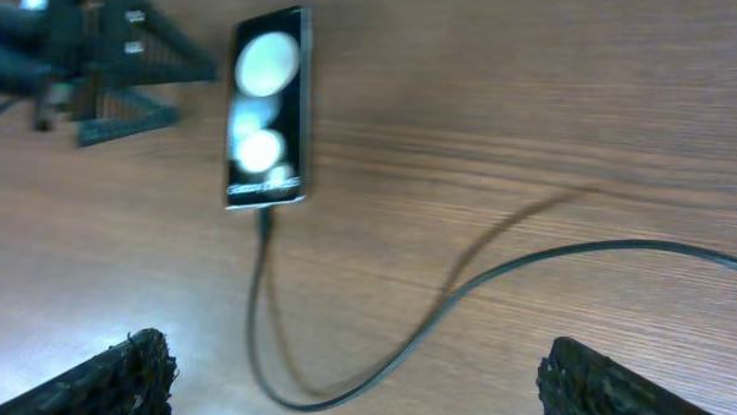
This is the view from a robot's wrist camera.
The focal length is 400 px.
(1) What's the depth of pixel (133, 69) in this frame?
[A] 36.9 cm
[B] 23.0 cm
[C] 8.9 cm
[D] 14.3 cm
Solution: B
(2) am i right that pixel (455, 142) is further from camera than pixel (516, 392)
[A] Yes
[B] No
Solution: A
(3) So is pixel (21, 83) further from the camera than 40 cm, would you say?
[A] No
[B] Yes
Solution: A
